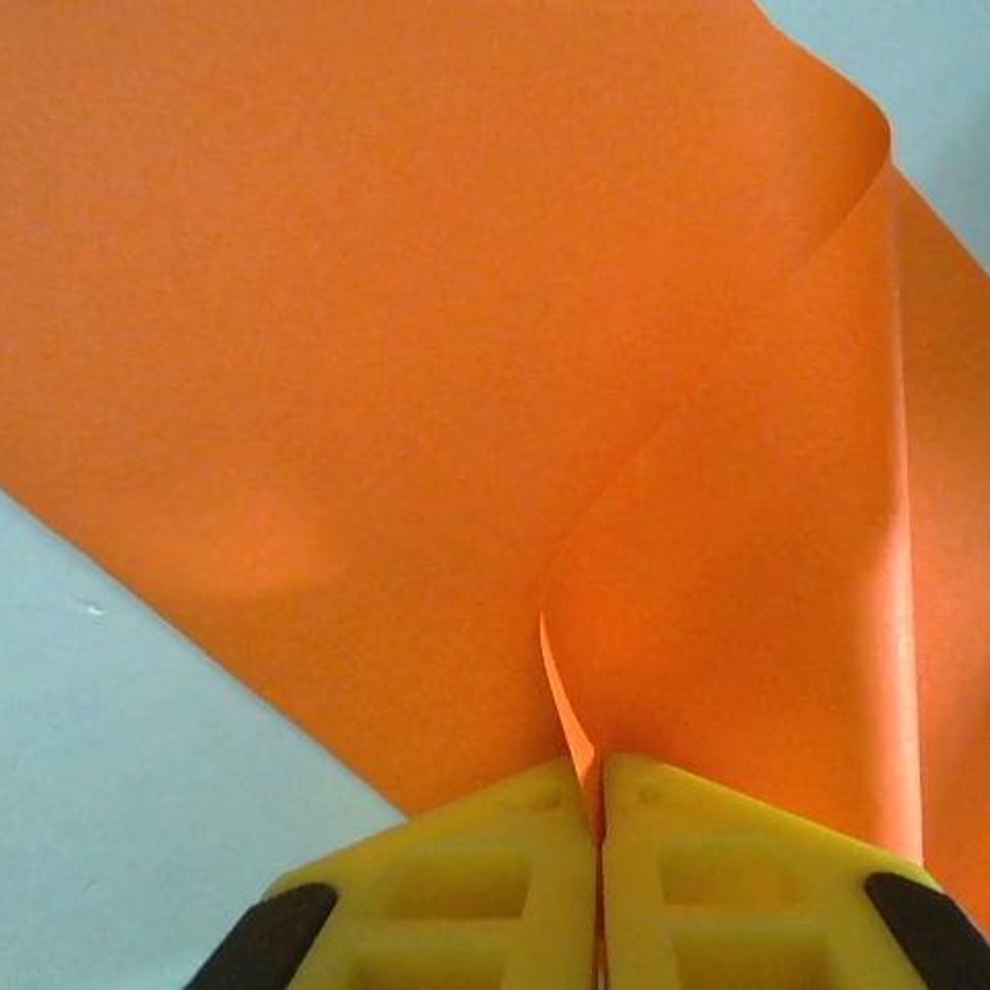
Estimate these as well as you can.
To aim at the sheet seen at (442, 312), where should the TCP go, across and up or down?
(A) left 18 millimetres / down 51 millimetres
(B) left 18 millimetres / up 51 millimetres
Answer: B
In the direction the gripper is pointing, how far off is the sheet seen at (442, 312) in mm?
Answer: 22 millimetres
